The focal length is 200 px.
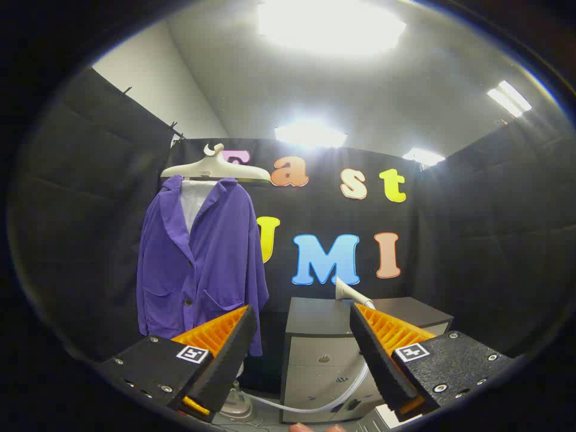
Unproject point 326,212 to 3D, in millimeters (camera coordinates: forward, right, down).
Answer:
(1074, 210, -22)

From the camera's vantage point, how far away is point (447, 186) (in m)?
0.90

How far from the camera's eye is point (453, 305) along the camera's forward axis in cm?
64.3

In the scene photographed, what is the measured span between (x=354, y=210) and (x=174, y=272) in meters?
0.96

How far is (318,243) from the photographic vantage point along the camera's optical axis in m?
1.01

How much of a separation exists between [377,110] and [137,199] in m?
2.94

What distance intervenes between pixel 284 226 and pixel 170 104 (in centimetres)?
183.0

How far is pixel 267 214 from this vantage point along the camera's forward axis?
1063mm

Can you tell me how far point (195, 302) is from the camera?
417mm

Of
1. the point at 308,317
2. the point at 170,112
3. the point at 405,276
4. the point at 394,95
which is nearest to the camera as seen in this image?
the point at 308,317

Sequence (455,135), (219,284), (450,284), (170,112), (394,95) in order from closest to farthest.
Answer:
1. (219,284)
2. (450,284)
3. (170,112)
4. (394,95)
5. (455,135)

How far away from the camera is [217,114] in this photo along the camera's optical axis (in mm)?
2591

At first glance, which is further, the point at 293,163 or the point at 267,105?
the point at 267,105

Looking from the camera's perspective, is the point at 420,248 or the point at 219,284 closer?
the point at 219,284

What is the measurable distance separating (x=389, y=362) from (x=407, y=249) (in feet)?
3.82

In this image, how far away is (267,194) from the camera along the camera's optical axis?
3.626 ft

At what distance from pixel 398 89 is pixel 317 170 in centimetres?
196.6

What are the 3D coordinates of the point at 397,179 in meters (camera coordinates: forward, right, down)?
(1.177, 0.741, -0.294)

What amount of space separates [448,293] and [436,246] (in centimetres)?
33.6

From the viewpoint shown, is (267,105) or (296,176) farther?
(267,105)

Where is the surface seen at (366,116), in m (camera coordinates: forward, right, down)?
(2.354, 1.100, -1.691)

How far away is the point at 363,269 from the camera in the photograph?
3.156 feet

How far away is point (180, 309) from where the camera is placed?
1.336 feet
